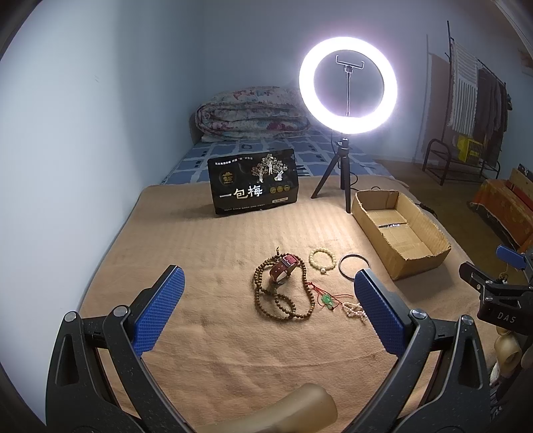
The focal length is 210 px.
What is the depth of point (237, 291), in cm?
34.9
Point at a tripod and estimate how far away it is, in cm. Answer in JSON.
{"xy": [344, 161], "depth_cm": 52.9}
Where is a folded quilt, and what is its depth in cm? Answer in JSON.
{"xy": [250, 113], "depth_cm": 114.0}
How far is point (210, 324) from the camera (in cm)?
29.2
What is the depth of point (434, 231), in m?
0.378
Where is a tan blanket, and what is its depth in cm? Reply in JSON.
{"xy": [207, 246], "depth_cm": 44.4}
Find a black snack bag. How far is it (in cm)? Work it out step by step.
Position in the image: (255, 182)
Edge pixels: (210, 187), (298, 174)
Size in pixels = √((298 - 210)² + (187 - 174)²) = 89 px
True size ≈ 23.8 cm
Distance from the camera = focal length × true size / size in pixels = 210 × 23.8 / 89 = 56.2 cm
